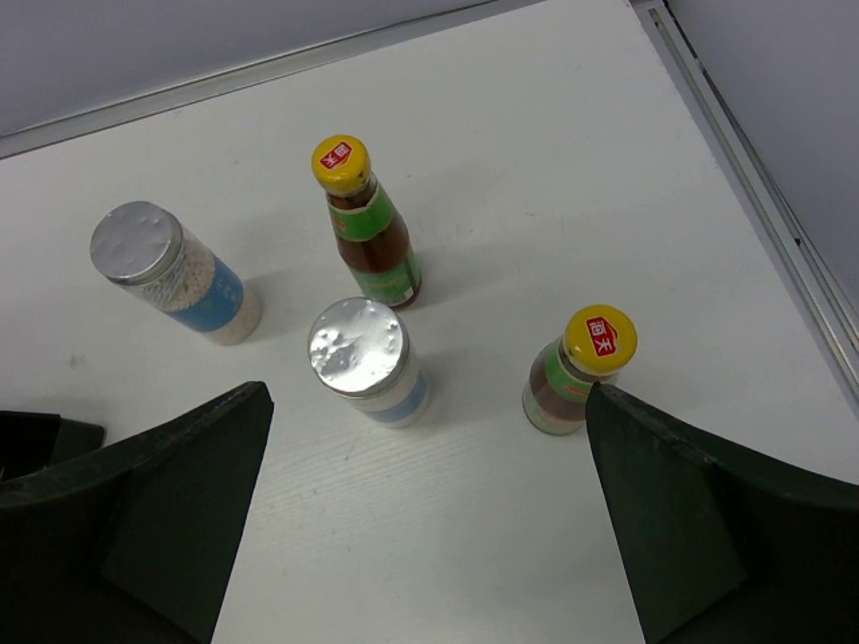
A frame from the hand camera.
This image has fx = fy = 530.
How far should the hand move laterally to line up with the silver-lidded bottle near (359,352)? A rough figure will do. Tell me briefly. Estimate: 4 cm left.
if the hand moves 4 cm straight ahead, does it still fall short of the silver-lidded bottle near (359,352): Yes.
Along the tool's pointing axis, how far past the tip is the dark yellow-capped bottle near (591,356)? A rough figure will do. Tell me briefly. About 7 cm.
